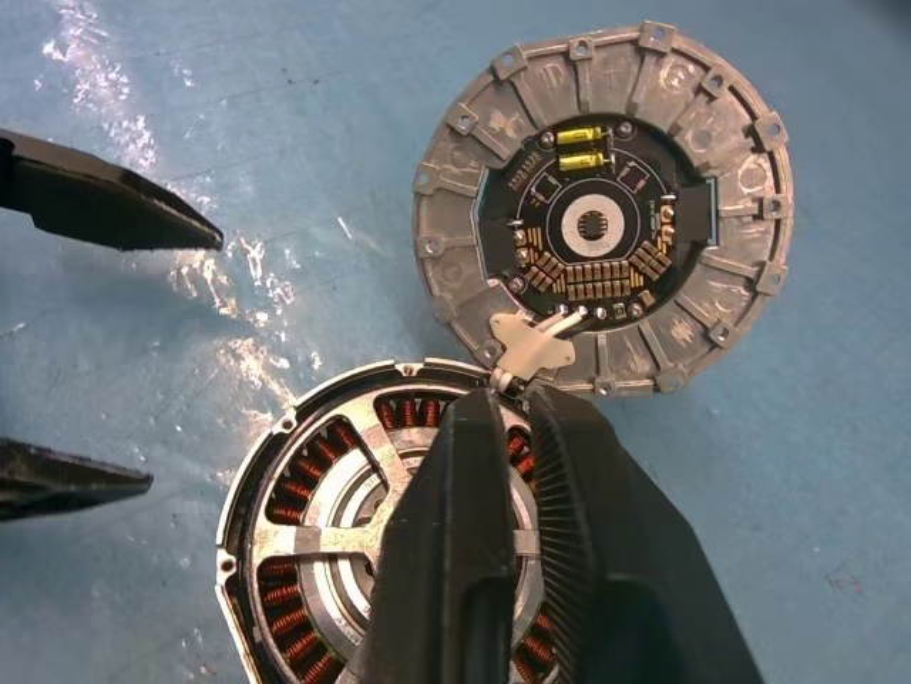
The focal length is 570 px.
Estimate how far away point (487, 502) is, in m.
0.069
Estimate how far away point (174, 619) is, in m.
0.145
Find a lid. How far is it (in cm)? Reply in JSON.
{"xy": [605, 193], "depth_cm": 14.9}
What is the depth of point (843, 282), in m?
0.249
